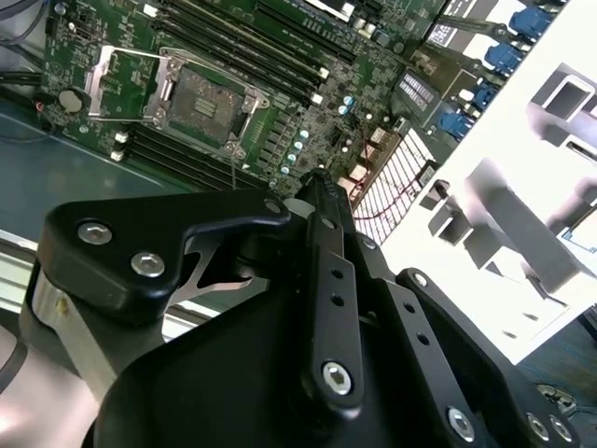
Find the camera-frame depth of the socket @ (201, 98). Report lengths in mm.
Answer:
333
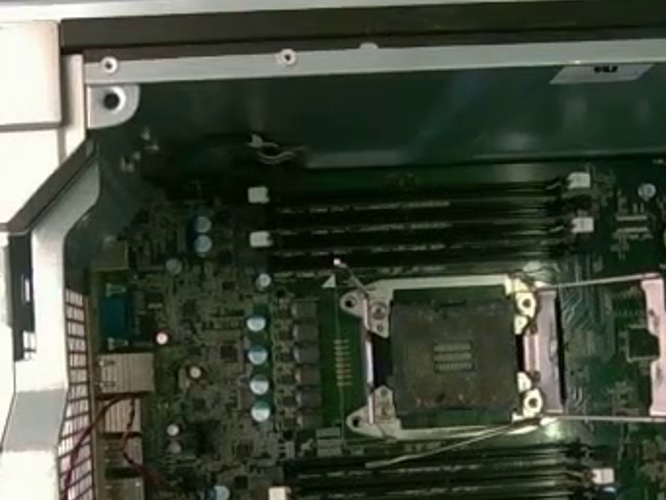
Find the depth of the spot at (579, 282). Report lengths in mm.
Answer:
376
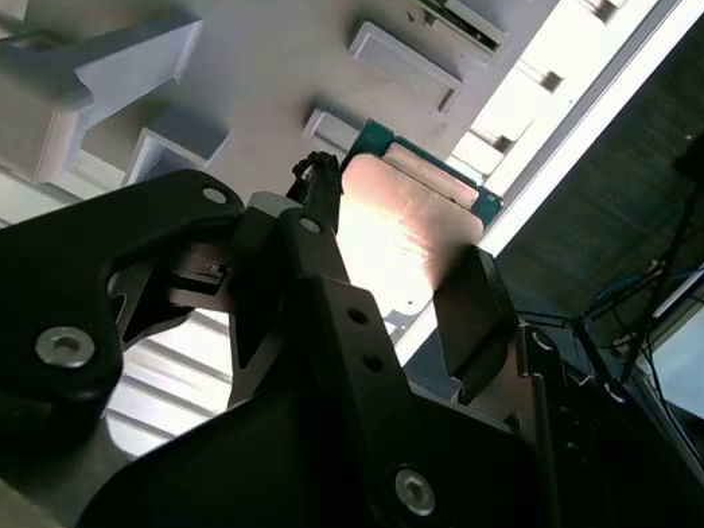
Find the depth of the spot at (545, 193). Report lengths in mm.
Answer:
304
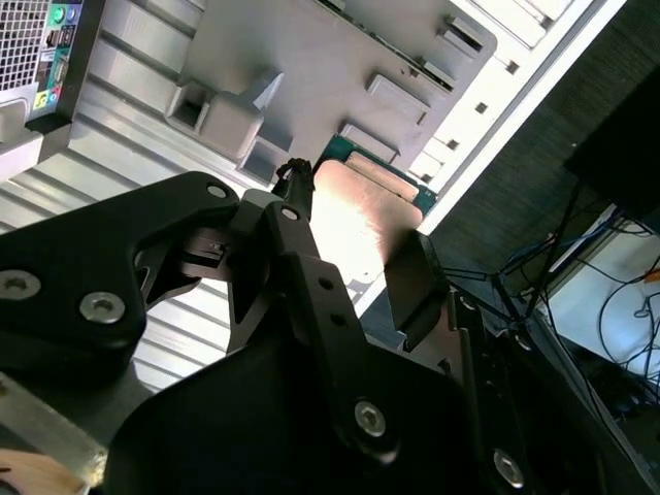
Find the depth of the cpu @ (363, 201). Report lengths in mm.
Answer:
150
